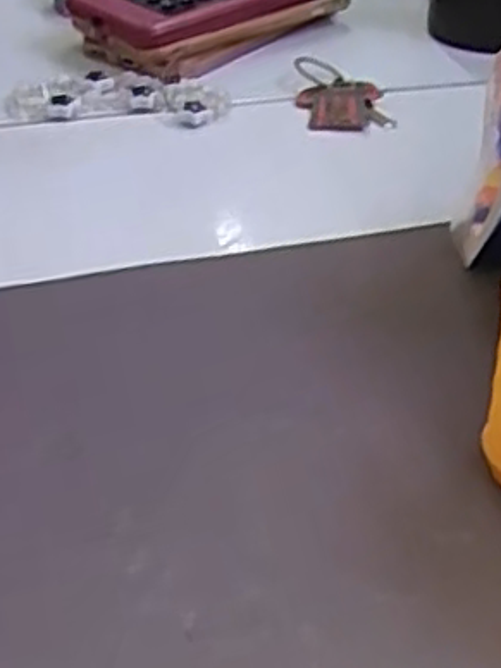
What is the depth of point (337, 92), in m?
0.522
